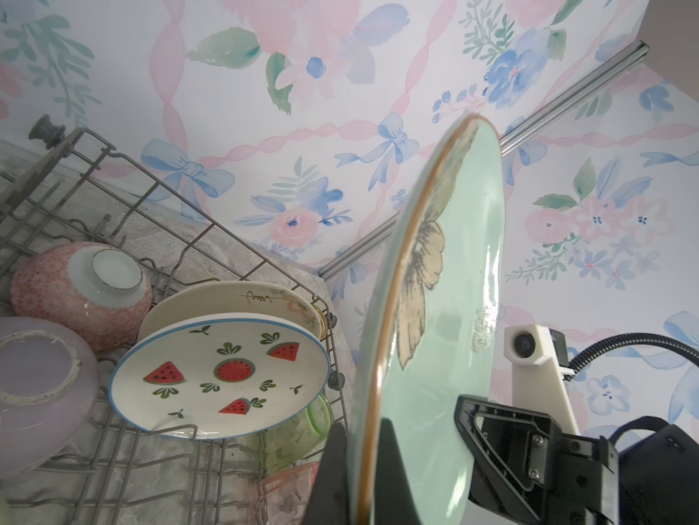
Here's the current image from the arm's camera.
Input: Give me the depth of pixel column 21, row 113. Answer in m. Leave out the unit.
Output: 0.357
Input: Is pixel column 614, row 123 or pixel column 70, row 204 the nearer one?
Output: pixel column 70, row 204
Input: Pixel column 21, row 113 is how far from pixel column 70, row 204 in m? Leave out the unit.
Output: 0.103
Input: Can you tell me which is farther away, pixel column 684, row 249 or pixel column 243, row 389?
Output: pixel column 684, row 249
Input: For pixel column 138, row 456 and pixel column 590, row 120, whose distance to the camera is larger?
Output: pixel column 590, row 120
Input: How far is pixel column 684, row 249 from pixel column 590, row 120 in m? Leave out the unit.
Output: 0.333
